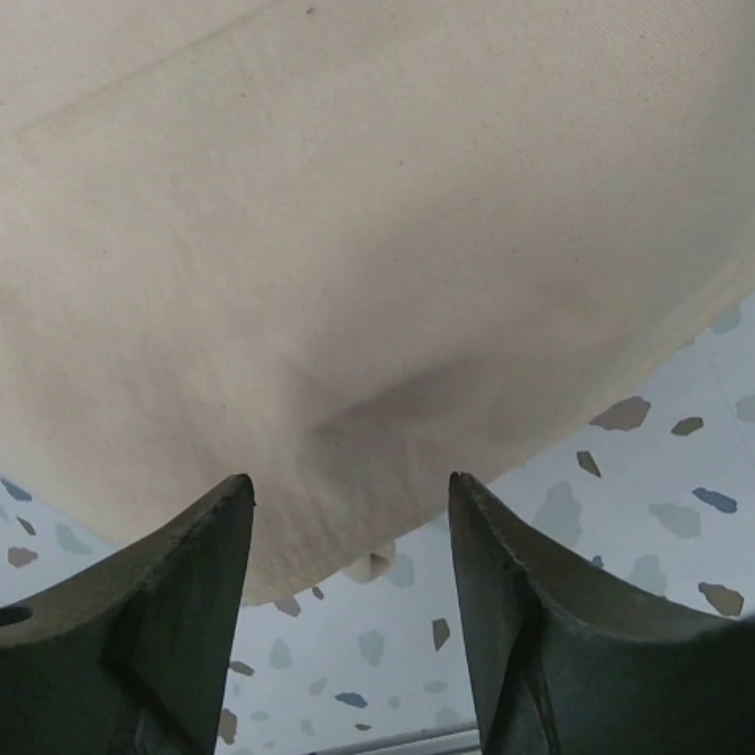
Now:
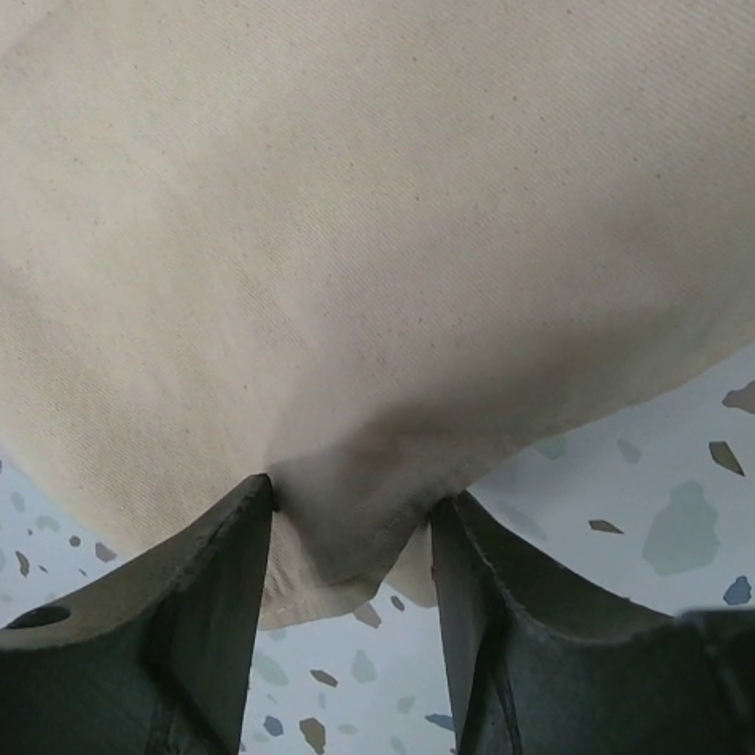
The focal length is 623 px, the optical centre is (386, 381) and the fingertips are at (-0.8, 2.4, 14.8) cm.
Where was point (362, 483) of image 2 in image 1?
[328, 490]
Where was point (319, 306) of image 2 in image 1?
[303, 341]
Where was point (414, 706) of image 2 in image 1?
[326, 687]
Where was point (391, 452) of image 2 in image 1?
[357, 464]
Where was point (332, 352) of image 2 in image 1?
[311, 379]
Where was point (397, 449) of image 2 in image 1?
[363, 462]
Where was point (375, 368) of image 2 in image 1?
[350, 393]
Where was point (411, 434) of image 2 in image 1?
[377, 449]
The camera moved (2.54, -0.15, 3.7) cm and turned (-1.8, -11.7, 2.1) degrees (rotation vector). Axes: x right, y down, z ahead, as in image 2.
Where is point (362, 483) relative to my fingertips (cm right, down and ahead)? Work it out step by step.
Match in image 1: (328, 490)
Lens distortion: small
Without the rotation = (328, 490) rotated by (1.8, 11.7, -2.1) degrees = (459, 470)
Shift in x = 459 - 362 = 97 px
Pixels from centre = 459 - 386 = 73 px
Depth = (focal length × move right - pixels from centre × move ahead) / shift = (623 × 2.54 - 73 × 3.7) / 97 = (1582.42 - 270.1) / 97 = 1312.32 / 97 = 13.5 cm
Right of the camera = (x - centre x) × depth / focal length = (362 - 386) × 13.5 / 623 = -0.5 cm
Down from the camera = (y - centre y) × depth / focal length = (483 - 381) × 13.5 / 623 = 2.2 cm
From the fingertips = (right, down, depth) - fingertips = (-0.5, 2.2, 13.5) - (-0.8, 2.4, 14.8) = (0.3, -0.2, -1.3) cm
If I closed now, would that point be between the fingertips? maybe
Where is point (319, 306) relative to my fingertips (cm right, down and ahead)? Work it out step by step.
Match in image 1: (303, 341)
Lens distortion: small
Without the rotation = (303, 341) rotated by (1.8, 11.7, -2.1) degrees = (429, 322)
Shift in x = 429 - 319 = 110 px
Pixels from centre = 429 - 386 = 43 px
Depth = (focal length × move right - pixels from centre × move ahead) / shift = (623 × 2.54 - 43 × 3.7) / 110 = (1582.42 - 159.1) / 110 = 1423.32 / 110 = 12.9 cm
Right of the camera = (x - centre x) × depth / focal length = (319 - 386) × 12.9 / 623 = -1.4 cm
Down from the camera = (y - centre y) × depth / focal length = (306 - 381) × 12.9 / 623 = -1.6 cm
From the fingertips = (right, down, depth) - fingertips = (-1.4, -1.6, 12.9) - (-0.8, 2.4, 14.8) = (-0.6, -4.0, -1.9) cm
If I closed now, would that point be between the fingertips? no
